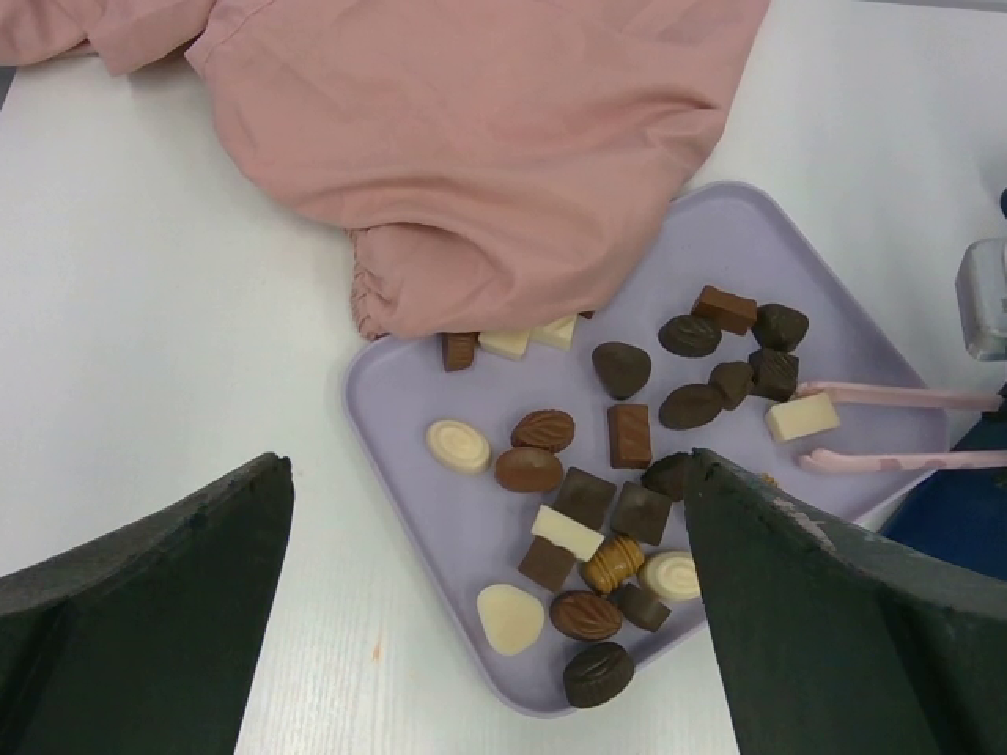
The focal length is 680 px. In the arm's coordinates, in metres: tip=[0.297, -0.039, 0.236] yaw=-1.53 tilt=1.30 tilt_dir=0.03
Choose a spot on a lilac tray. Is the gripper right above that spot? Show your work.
Lilac tray: pixel (732, 244)
Where the gripper would land: (470, 588)
Error right in the image ≈ 0.168 m
Error up in the image ≈ 0.214 m
Image right, in the arm's axes = (cos(yaw), sin(yaw)) = (cos(-1.53), sin(-1.53)) = (0.041, -0.999)
Image up, in the arm's axes = (-sin(yaw), cos(yaw)) = (0.999, 0.041)
Move = error right · image right + error up · image up = 0.168 · (0.041, -0.999) + 0.214 · (0.999, 0.041) = (0.221, -0.159) m
Target = tip + move = (0.297, -0.039) + (0.221, -0.159) = (0.518, -0.198) m
Distance to move = √(0.221² + (-0.159)²) = 0.272 m
Lined up (within 0.02 m)? 0.272 ≥ 0.02, so no
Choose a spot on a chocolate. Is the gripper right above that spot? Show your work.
Chocolate: pixel (598, 672)
Where the gripper would land: (470, 588)
Error right in the image ≈ 0.060 m
Error up in the image ≈ -0.041 m
Image right, in the arm's axes = (cos(yaw), sin(yaw)) = (cos(-1.53), sin(-1.53)) = (0.041, -0.999)
Image up, in the arm's axes = (-sin(yaw), cos(yaw)) = (0.999, 0.041)
Move = error right · image right + error up · image up = 0.060 · (0.041, -0.999) + (-0.041) · (0.999, 0.041) = (-0.038, -0.062) m
Target = tip + move = (0.297, -0.039) + (-0.038, -0.062) = (0.259, -0.101) m
Distance to move = √((-0.038)² + (-0.062)²) = 0.073 m
Lined up (within 0.02 m)? 0.073 ≥ 0.02, so no
